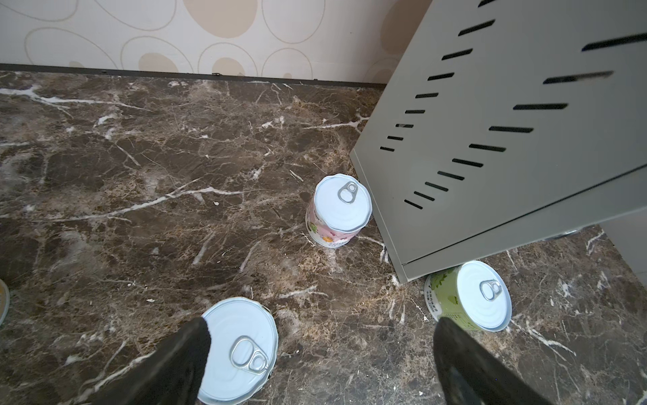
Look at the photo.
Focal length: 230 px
What's the spatial distance between the green can @ x=469, y=298 and the pink can @ x=241, y=350?

Roughly 25.3 cm.

closer one? the pink can @ x=241, y=350 / the green can @ x=469, y=298

Closer: the pink can

Quick one: depth of the spot at pixel x=174, y=115?

The depth is 34.1 cm.

